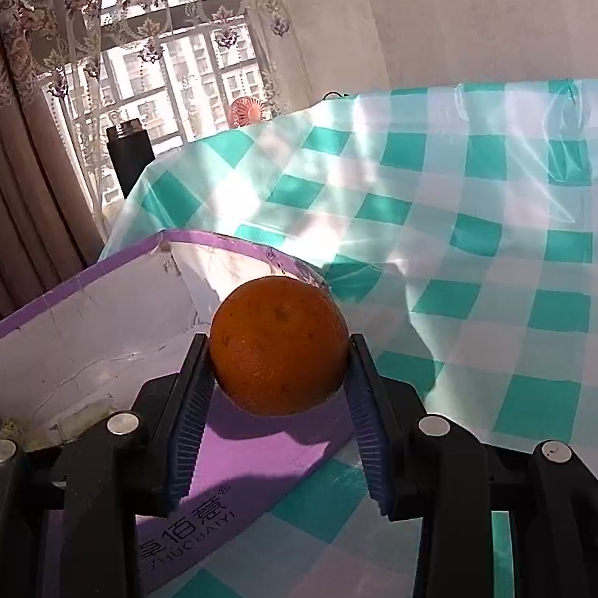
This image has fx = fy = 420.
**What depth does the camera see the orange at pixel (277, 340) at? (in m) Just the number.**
0.106

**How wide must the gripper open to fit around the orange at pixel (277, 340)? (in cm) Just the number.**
3.8

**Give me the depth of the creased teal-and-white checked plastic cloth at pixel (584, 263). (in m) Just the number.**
0.348

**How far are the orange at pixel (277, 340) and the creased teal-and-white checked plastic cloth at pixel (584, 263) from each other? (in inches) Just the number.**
15.8

